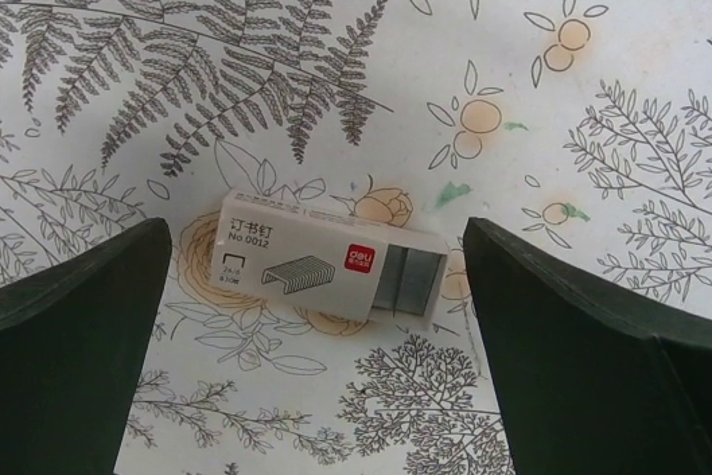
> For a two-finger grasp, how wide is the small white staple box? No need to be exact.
About 3 cm
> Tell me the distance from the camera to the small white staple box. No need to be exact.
About 17 cm
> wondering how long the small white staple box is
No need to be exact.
About 7 cm
